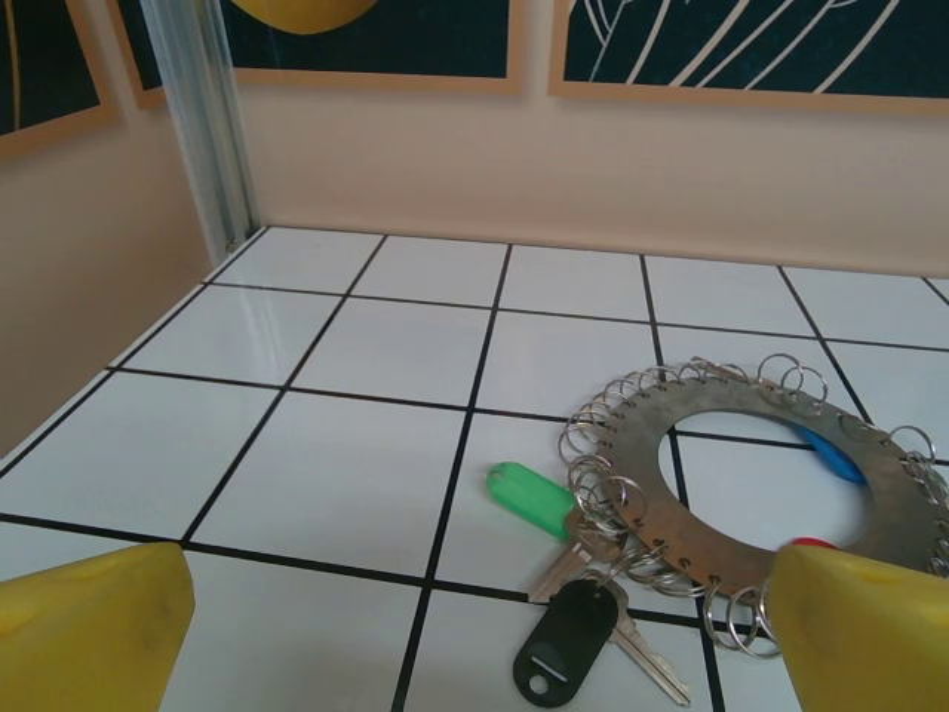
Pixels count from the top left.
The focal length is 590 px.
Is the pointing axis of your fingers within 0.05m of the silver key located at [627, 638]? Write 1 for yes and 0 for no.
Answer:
0
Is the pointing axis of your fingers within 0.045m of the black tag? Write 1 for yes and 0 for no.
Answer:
0
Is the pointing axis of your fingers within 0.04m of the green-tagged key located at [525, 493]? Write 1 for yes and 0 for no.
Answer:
0
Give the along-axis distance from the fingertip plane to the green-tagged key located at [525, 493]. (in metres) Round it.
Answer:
0.13m
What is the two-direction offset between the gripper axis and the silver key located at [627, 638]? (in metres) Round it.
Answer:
0.05m right / 0.10m down
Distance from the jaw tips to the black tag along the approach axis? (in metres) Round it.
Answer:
0.07m
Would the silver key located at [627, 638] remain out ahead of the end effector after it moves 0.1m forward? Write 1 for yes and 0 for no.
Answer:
0
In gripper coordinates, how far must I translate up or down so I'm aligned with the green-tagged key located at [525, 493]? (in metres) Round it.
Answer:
0.09m down
